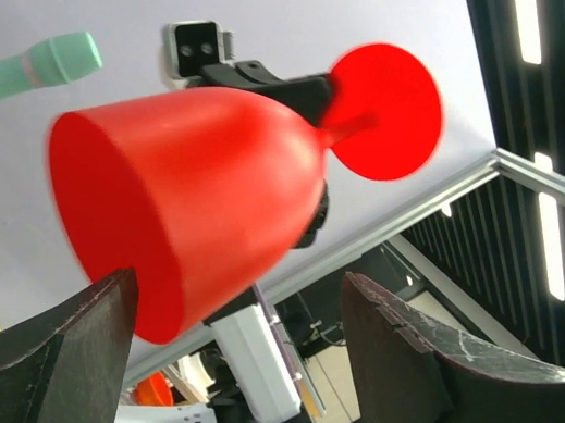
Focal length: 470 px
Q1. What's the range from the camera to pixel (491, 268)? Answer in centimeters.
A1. Approximately 381.8 cm.

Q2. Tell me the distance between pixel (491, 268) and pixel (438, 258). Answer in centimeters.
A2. Estimated: 72.7 cm.

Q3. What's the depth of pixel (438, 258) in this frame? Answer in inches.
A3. About 178.0 in from the camera.

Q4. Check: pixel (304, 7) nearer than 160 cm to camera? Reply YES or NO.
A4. YES.

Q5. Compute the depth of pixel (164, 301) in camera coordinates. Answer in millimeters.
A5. Looks like 157 mm.

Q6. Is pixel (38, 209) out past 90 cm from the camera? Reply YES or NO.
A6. NO.

